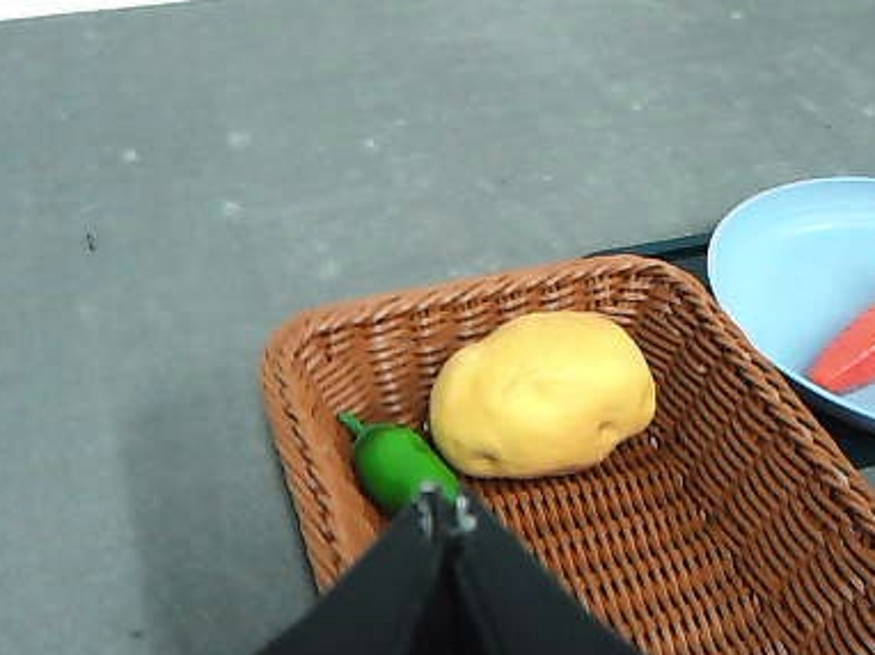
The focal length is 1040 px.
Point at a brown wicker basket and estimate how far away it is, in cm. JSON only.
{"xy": [727, 541], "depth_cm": 40.7}
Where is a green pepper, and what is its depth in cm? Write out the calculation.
Pixel: (395, 461)
Edge pixels: (365, 488), (418, 435)
Apparent size = √((418 − 365)² + (488 − 435)²) = 75 px
Physical size ≈ 2.9 cm
Distance = focal length × physical size ÷ apparent size = 1040 × 2.9 ÷ 75 = 40.2 cm
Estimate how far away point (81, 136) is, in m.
0.625
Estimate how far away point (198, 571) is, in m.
0.404
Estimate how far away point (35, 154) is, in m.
0.608
